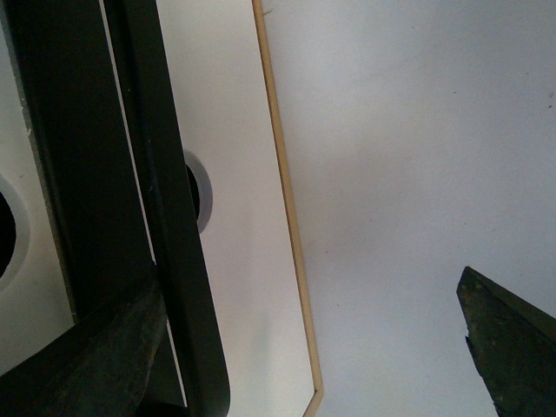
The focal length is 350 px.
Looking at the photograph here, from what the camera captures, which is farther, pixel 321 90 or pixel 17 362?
pixel 321 90

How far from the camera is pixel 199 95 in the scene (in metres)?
0.166

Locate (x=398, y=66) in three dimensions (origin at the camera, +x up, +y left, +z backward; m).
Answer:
(0.088, -0.072, -0.207)

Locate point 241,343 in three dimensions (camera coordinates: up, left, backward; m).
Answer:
(-0.065, 0.018, -0.173)

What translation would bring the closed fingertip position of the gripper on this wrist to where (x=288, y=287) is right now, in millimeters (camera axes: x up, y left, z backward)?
(-28, 1, -129)

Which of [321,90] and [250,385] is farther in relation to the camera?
[321,90]

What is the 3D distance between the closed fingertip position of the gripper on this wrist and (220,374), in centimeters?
3.7

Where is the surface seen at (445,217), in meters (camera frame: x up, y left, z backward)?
(-0.003, -0.101, -0.208)

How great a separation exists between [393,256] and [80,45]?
0.199 metres

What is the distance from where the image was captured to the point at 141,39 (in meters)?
0.088

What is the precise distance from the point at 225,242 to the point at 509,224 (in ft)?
0.521

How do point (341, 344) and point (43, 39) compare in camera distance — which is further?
point (341, 344)

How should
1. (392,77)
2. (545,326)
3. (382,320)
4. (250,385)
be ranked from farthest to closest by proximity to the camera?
(382,320) > (392,77) > (250,385) > (545,326)

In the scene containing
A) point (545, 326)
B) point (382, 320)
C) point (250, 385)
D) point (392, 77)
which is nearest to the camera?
point (545, 326)

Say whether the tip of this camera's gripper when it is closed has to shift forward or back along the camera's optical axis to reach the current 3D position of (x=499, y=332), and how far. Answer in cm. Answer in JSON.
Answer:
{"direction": "back", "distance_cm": 1.9}

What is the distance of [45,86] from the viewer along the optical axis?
91 mm

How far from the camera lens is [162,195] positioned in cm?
9.0

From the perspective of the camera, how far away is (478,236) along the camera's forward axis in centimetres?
20.2

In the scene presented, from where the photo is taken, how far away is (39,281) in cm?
9.3

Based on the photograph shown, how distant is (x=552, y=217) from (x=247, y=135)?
17.4 centimetres

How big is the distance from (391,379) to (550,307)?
10.7 cm

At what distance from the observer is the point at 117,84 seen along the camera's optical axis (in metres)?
0.095

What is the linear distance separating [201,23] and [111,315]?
0.501ft

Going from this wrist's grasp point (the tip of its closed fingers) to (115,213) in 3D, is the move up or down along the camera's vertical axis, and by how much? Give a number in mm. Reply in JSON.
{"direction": "up", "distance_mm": 21}

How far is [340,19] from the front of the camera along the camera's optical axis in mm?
216

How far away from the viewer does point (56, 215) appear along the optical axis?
0.094 m

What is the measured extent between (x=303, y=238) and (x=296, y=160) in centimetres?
5.6
